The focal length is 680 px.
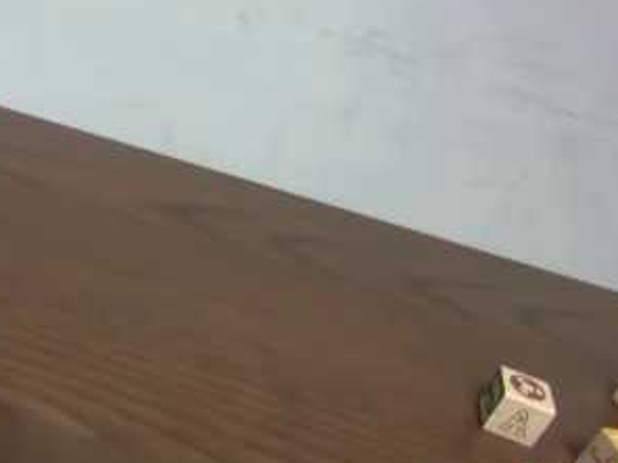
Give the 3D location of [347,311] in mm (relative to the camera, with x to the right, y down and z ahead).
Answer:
(24, 56, 479)

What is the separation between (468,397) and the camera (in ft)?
1.46

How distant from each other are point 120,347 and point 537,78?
405mm

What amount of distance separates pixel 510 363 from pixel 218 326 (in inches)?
8.45

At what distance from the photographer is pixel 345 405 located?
392 mm

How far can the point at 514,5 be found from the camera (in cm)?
56.1

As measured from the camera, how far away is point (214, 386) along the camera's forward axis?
1.194ft

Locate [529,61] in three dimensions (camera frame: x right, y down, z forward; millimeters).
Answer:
(168, -133, 580)

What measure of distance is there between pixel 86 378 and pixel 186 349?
0.07 metres

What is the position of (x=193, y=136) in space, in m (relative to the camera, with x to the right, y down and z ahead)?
(-0.103, -0.083, 0.593)

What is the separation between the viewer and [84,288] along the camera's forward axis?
395 mm

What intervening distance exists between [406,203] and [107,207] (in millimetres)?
270

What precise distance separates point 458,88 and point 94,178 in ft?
0.99

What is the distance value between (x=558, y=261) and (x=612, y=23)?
0.673 ft

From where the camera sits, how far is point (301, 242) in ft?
1.79

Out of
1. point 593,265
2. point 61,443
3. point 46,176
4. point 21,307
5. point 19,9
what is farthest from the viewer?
point 593,265

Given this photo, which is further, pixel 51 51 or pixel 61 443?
pixel 51 51

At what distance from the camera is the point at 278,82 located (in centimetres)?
57.6

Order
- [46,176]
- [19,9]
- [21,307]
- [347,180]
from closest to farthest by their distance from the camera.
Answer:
[21,307]
[46,176]
[19,9]
[347,180]

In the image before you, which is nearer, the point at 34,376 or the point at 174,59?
the point at 34,376

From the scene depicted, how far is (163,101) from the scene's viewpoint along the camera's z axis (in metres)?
0.58

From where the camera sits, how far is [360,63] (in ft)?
1.88

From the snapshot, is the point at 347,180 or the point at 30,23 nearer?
the point at 30,23
